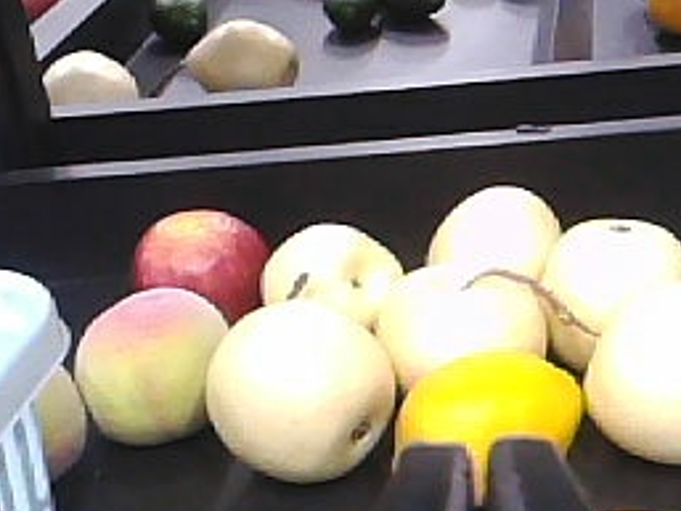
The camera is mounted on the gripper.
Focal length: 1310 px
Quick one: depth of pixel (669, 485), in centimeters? In camera coordinates, pixel (669, 485) has a depth of 56.7 cm.
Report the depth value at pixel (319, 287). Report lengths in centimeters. Looking through the camera, pixel (319, 287) is about 66.3 cm away.
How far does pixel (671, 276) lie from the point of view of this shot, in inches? The distance from the camera to pixel (671, 276) is 24.7 in.
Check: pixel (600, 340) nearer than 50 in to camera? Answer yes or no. Yes
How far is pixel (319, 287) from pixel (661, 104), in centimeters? The actual distance between pixel (319, 287) and pixel (661, 104) is close to 33.4 cm.
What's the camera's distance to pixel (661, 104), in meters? The estimated depth of pixel (661, 104) from the camera is 0.876 m.
